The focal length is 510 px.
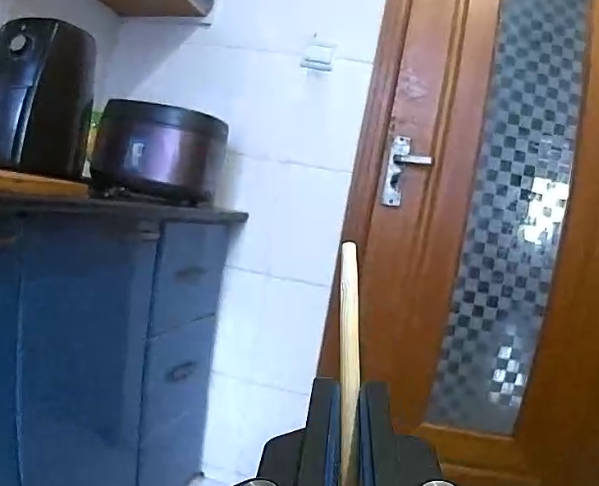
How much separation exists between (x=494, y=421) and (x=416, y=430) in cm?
21.4

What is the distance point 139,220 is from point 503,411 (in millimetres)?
1019

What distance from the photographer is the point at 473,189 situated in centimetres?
122.3

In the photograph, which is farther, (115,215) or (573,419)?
(573,419)

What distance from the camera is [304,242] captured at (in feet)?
4.322

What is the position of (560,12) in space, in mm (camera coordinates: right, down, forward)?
(698, -646, 1155)

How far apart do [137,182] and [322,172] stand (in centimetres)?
48.1

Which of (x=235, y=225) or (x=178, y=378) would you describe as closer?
(x=178, y=378)

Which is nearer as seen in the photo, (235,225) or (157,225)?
(157,225)

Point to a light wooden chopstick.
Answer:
(350, 324)

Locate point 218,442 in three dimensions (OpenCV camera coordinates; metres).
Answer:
(-0.245, 0.578, 1.388)

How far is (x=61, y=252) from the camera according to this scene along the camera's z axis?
660 millimetres

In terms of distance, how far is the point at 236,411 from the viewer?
4.505 feet

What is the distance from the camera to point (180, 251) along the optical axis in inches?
41.22

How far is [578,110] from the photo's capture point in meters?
1.158

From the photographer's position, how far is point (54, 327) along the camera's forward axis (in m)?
0.667

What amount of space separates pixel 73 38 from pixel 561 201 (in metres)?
1.174

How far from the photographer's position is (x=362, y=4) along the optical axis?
4.150 feet
